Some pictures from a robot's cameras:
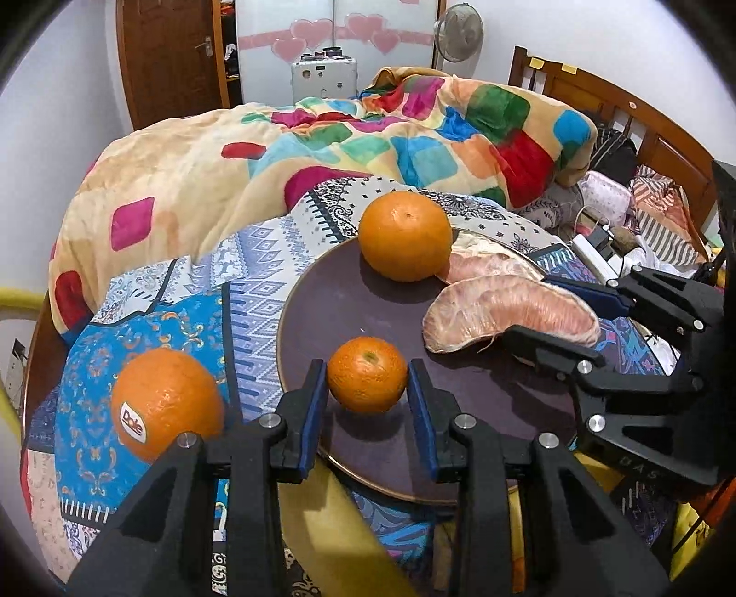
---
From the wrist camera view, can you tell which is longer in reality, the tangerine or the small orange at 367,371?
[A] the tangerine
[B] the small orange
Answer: [A]
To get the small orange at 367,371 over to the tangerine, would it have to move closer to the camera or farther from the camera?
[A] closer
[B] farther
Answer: [B]
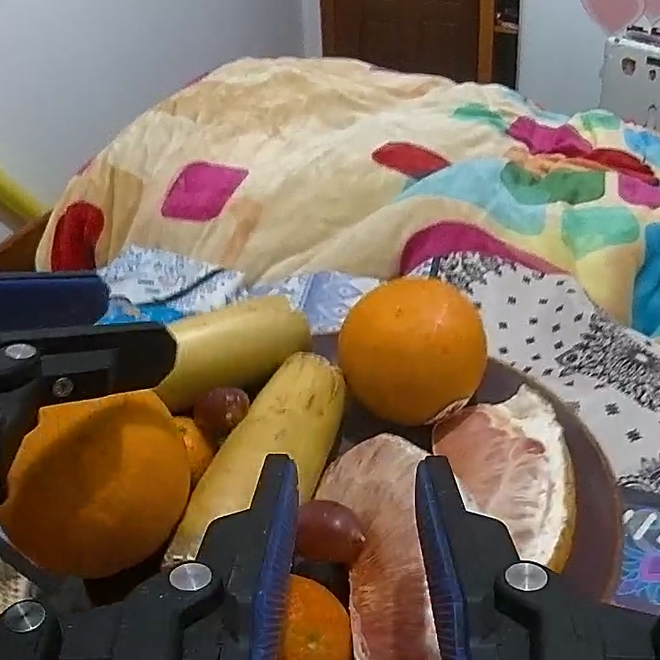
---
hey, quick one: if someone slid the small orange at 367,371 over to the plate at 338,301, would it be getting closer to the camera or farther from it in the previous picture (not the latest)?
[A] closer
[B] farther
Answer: [B]
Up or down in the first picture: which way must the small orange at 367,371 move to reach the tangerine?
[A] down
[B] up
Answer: [B]
